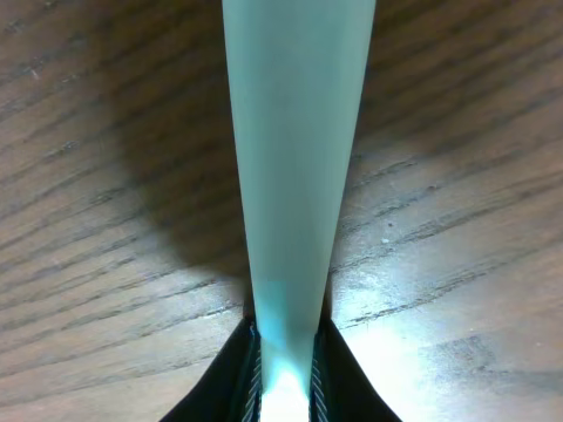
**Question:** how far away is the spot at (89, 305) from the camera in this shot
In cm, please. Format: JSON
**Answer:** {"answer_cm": 9.4}

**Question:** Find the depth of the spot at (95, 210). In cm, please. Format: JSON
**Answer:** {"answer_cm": 8.0}

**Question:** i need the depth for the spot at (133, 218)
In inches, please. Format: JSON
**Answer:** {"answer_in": 3.2}

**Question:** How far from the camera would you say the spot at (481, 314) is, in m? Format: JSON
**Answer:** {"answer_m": 0.091}

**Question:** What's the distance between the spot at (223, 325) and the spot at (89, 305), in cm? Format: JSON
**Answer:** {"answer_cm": 3.3}

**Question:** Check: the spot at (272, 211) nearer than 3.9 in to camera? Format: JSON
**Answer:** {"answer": true}

